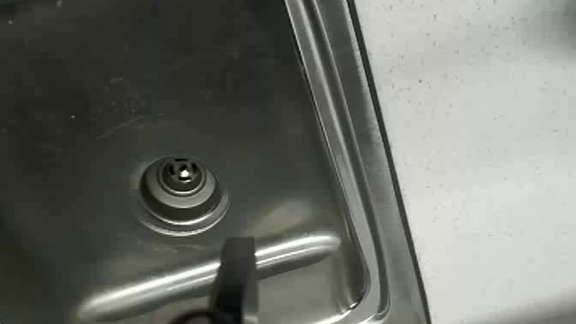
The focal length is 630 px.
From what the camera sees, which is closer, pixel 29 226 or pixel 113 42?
pixel 113 42

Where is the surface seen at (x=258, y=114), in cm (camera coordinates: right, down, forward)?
(-2.9, -4.7, 62.8)

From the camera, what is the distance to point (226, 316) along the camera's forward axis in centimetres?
11.8

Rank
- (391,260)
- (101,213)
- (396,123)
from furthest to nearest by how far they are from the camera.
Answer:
(101,213) > (391,260) > (396,123)

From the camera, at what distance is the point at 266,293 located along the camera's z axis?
0.70 m

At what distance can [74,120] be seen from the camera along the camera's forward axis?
0.62 m

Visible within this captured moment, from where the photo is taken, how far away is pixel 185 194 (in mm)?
681

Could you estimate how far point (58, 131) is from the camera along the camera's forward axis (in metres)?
0.62

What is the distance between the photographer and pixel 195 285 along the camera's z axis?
27.84 inches

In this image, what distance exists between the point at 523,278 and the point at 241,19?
1.224ft

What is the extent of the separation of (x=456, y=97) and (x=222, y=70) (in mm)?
221

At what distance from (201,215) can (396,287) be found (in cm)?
22.6

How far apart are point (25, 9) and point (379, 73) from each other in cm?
30.6

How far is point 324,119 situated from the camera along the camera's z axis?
52.1 centimetres

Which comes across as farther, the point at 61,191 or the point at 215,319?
the point at 61,191

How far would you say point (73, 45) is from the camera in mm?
576

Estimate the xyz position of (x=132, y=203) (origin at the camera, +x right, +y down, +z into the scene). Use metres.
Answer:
(-0.165, 0.045, 0.672)

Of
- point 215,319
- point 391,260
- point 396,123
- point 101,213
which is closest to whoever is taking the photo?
point 215,319

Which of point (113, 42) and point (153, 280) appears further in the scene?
point (153, 280)

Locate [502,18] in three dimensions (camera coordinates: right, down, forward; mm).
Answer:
(167, -111, 490)

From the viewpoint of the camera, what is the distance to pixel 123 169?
655mm

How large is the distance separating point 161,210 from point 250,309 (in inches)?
22.40

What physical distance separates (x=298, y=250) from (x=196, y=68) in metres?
0.23
